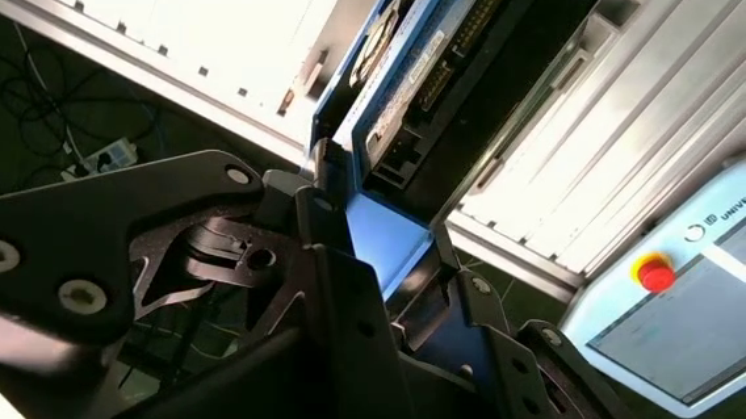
Let me know whether the red button at (654, 272) exceeds 5 cm in width.
No
How far does the camera sit from the red button at (654, 272), in cm? Roughly is fine. Just the number.
48
How far would I have to move to get from the red button at (654, 272) to the disk at (457, 38) in a straight line, in cm? Roughly is fine. Just the number.
46
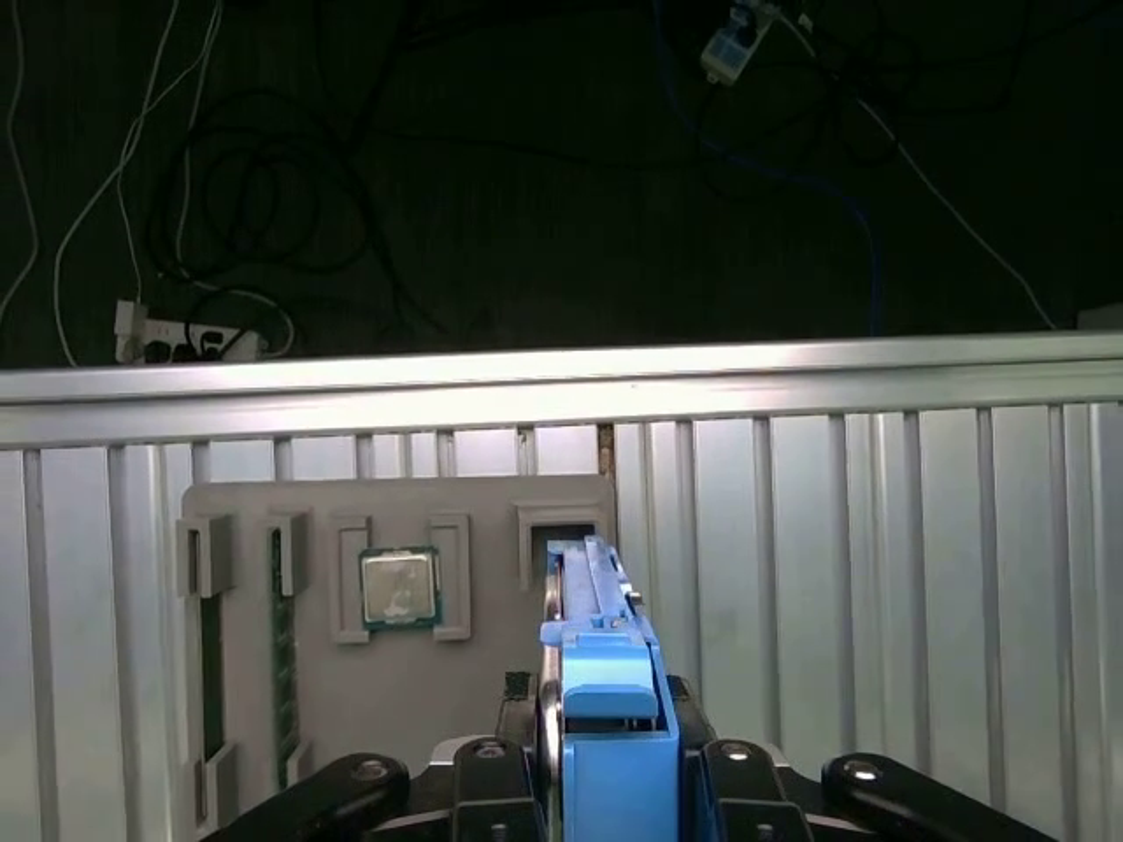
Let me know whether the processor chip at (399, 588) exceeds 2 cm in width.
Yes
How far does the camera sit from the processor chip at (399, 588), in cm? Roughly is fine. Just the number.
32
How far would I have to move to get from the grey parts holder at (476, 509) to the disk at (606, 674) in a straight line, in cm? Roughly is fine. Just the number.
21
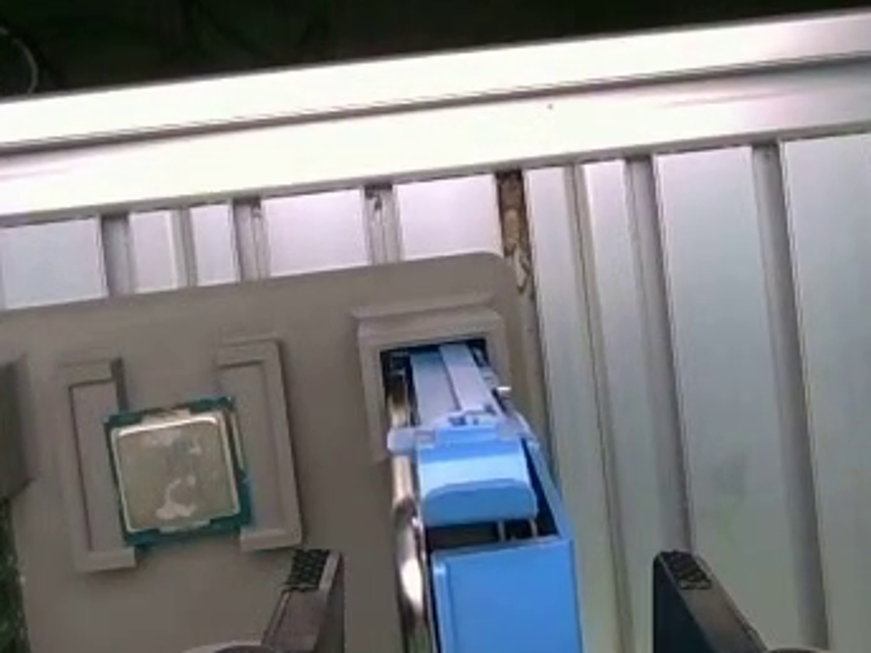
How far does the camera sit from the disk at (497, 553), in cm? Roughly is fine. Just the number.
15
How far would I have to move to get from the processor chip at (175, 472) to the disk at (497, 553) in a straight line, in cm? Roughly is fine. Just the number.
16
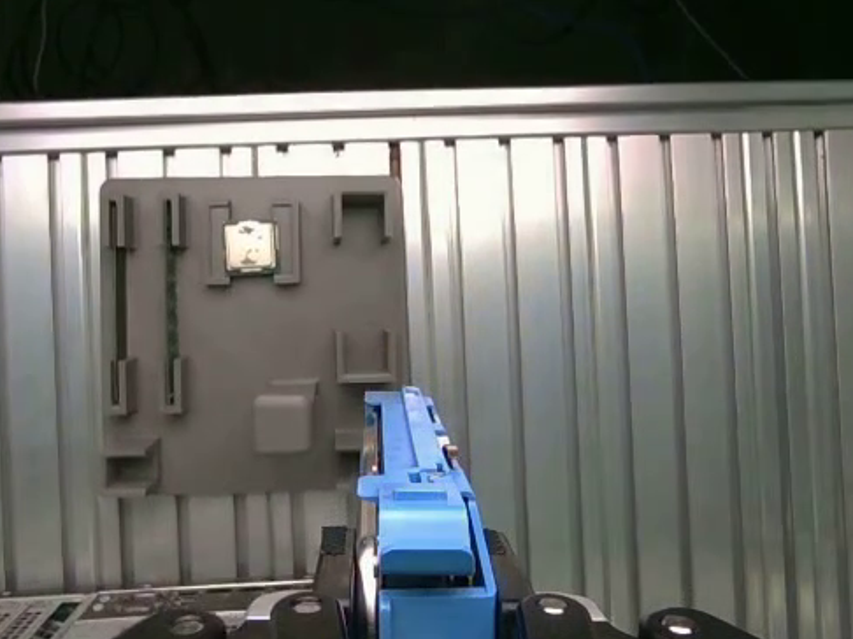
How far does the camera sit from the grey fixture plate at (255, 330), in cm? Roughly is fine. Just the number.
48
How far would I have to move to get from the disk at (413, 494) to the grey fixture plate at (255, 330) in a straight line, in cm? Roughly is fine. Just the number.
35
